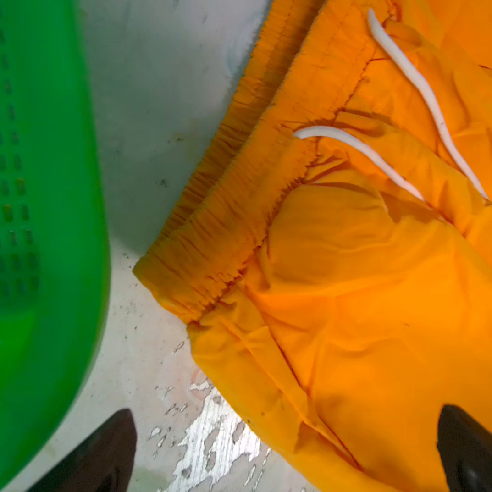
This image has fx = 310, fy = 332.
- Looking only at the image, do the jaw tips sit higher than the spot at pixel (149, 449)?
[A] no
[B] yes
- B
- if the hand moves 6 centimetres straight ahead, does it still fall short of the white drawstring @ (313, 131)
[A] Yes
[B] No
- A
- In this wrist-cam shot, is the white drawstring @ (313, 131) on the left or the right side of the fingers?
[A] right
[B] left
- A
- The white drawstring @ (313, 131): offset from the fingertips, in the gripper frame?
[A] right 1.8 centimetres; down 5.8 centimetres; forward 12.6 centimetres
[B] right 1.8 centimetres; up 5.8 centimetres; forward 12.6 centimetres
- B
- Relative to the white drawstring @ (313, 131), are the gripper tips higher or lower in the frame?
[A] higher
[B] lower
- B
